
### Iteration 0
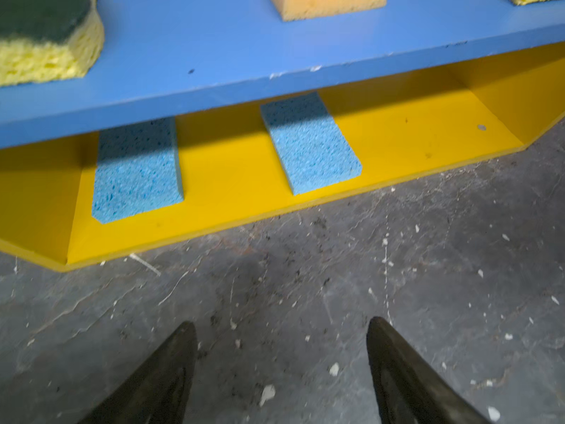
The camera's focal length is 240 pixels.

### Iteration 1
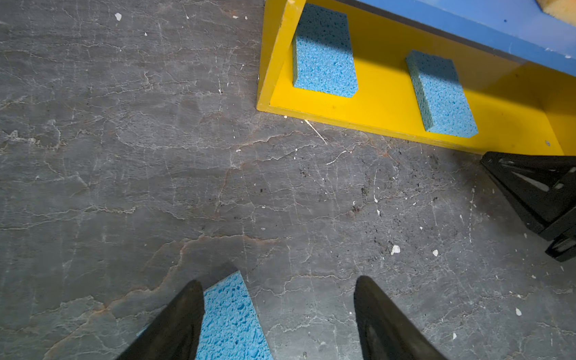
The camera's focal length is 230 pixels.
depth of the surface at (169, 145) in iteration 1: 21.0 cm
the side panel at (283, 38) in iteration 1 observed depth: 16.5 cm

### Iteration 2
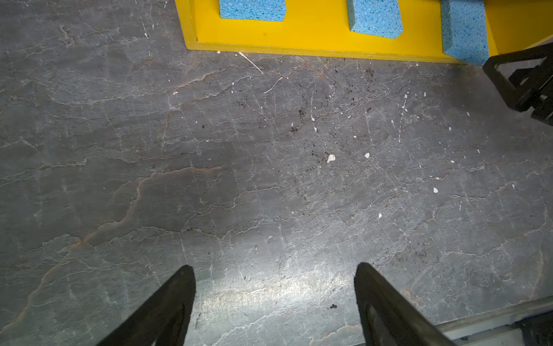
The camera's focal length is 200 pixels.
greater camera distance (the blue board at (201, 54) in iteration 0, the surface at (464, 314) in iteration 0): the surface at (464, 314) in iteration 0
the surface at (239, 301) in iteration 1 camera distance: 18.0 cm
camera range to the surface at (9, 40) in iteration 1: 19.4 cm
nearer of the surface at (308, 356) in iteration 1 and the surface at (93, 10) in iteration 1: the surface at (308, 356) in iteration 1
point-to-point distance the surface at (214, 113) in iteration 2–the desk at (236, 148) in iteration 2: 4.4 cm
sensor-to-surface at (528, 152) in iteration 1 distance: 35.4 cm
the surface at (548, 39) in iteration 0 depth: 16.0 cm
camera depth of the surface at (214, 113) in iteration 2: 22.2 cm
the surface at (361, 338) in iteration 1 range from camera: 9.5 cm
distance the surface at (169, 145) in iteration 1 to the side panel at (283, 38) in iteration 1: 13.6 cm
